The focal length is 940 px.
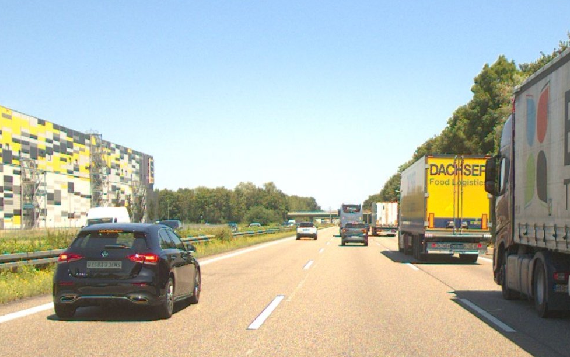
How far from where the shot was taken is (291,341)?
1210 centimetres

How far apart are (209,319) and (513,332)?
4761 mm

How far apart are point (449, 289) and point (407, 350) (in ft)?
34.3

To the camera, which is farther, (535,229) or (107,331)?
(535,229)

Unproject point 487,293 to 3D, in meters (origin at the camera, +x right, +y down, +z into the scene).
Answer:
(4.48, 2.41, 20.51)

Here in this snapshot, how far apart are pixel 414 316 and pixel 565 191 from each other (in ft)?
10.6

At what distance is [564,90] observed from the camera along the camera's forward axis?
45.9ft

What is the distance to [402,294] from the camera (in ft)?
65.6

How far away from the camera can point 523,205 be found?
17.2m

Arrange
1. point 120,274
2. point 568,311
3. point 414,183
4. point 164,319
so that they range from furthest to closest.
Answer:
point 414,183 > point 164,319 > point 568,311 > point 120,274

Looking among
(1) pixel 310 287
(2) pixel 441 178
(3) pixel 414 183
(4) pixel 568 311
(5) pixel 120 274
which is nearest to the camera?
(5) pixel 120 274

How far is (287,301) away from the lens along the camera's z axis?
60.3 ft

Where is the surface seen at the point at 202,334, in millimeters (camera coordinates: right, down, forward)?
(-1123, 2020, 12899)

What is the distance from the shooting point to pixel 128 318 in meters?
12.8

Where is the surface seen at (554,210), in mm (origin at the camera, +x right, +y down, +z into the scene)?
(4225, 473, 14464)

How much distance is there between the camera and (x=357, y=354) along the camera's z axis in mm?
10827

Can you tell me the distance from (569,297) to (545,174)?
7.30 ft

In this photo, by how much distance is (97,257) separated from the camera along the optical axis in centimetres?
1272

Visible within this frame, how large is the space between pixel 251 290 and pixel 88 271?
9058 millimetres

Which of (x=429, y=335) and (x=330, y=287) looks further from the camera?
(x=330, y=287)

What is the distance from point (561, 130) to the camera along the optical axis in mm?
14069

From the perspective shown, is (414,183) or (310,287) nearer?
(310,287)

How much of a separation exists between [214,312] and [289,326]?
241 centimetres
